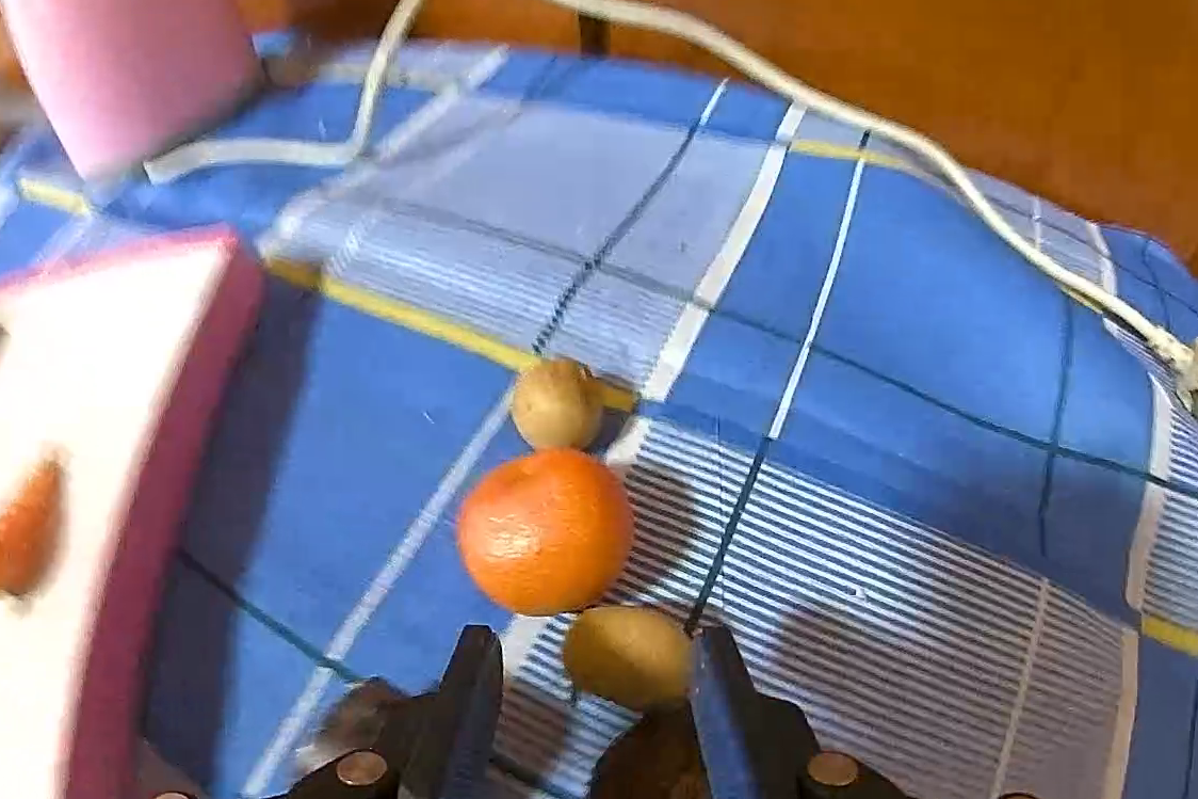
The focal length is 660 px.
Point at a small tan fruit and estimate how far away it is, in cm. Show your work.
Pixel: (557, 400)
Edge pixels: (512, 403), (601, 403)
Apparent span = 601 - 512 = 89 px
Physical span ~ 2.5 cm
Depth = focal length * physical span / apparent span = 660 * 2.5 / 89 = 18.5 cm
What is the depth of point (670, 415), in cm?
19.5
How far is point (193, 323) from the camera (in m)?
0.176
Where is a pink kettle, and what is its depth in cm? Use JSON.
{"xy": [126, 29], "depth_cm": 23.1}
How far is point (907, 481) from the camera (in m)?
0.181
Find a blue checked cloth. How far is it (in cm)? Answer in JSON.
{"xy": [955, 521], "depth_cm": 17.3}
